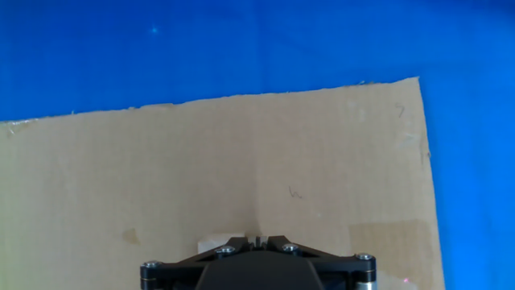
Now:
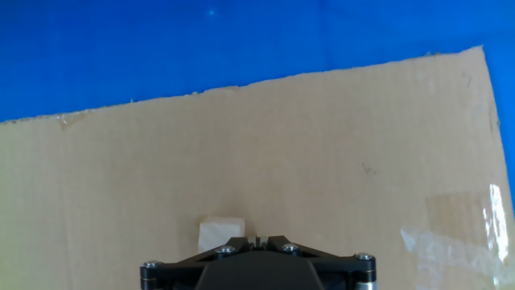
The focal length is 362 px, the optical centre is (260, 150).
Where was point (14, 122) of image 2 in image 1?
out of view
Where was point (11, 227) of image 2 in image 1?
out of view
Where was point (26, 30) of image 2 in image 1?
out of view
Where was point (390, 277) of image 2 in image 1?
out of view
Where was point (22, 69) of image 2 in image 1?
out of view
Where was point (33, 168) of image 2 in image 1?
out of view
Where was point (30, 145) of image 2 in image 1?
out of view
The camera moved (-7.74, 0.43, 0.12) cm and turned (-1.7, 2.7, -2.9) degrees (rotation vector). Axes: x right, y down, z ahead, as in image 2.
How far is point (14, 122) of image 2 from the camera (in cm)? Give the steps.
Same point in image 1: out of view, so can't triangulate
Depth by eye ≈ 30.6 cm
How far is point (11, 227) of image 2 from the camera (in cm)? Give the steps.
Same point in image 1: out of view, so can't triangulate
Depth by eye ≈ 30.1 cm
